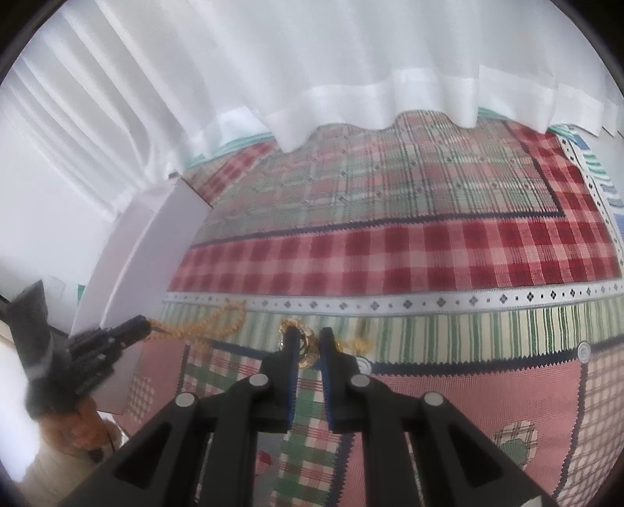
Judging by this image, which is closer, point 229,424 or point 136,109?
point 229,424

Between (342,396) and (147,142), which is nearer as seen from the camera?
(342,396)

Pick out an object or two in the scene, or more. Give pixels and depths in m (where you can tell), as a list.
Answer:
- gold chain (202, 325)
- patchwork cloth (429, 249): 0.229 m

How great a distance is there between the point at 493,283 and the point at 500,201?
0.367 ft

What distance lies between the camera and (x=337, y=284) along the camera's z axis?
0.26 m

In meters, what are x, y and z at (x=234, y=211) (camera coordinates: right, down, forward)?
(-0.132, -0.104, 0.408)

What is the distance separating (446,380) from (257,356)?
0.20 m

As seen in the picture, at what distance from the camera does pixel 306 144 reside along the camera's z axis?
41.7 cm

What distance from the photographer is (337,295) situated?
0.823 ft

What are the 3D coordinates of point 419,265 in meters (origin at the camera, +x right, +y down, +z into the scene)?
(0.113, -0.004, 0.225)

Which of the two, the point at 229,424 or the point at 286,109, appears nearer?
the point at 229,424

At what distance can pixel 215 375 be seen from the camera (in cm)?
26.6

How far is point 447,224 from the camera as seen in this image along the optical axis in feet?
0.76

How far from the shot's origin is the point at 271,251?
32.1cm

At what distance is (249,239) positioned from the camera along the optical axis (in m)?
0.35

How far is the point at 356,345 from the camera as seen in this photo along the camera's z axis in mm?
216

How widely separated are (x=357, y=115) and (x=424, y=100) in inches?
5.21

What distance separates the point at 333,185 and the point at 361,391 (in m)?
0.30
